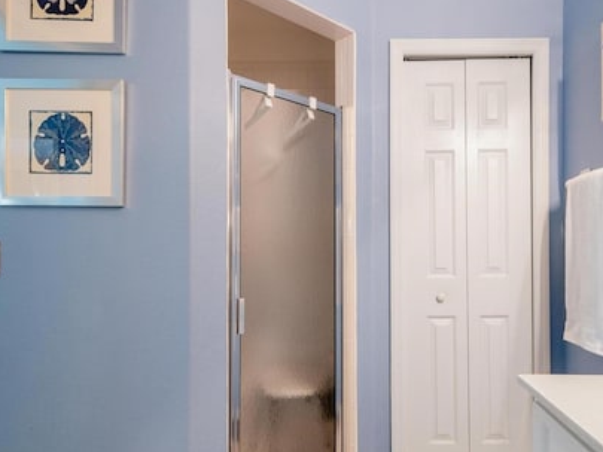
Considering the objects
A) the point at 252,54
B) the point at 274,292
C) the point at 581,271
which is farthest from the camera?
the point at 252,54

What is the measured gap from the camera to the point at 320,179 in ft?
6.81

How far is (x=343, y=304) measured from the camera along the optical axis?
6.95 ft

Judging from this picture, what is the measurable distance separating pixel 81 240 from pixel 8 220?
0.74 ft

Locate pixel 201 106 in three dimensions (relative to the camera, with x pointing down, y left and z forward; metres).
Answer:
(-0.41, 0.33, 1.68)

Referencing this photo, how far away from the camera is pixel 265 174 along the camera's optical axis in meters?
1.90

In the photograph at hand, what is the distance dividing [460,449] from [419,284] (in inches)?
31.4

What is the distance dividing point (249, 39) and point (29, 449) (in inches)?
109

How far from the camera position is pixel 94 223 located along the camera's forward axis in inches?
64.3

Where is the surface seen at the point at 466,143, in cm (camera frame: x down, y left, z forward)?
(-39, -78, 214)

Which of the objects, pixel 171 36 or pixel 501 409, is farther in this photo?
pixel 501 409

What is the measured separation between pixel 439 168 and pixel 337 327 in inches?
34.7

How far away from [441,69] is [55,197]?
5.50 feet

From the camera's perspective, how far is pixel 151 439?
1.61 m

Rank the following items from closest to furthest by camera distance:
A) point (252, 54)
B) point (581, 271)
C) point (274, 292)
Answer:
point (581, 271) < point (274, 292) < point (252, 54)

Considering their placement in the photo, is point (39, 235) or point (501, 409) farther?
point (501, 409)

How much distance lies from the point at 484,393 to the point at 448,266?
0.62 metres

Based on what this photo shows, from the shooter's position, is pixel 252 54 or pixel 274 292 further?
pixel 252 54

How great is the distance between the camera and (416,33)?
219 centimetres

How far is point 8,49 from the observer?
5.38 feet

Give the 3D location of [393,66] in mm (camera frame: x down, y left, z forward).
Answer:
(-748, -440, 2181)

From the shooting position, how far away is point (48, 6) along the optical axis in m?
1.64

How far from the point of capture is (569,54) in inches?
78.5
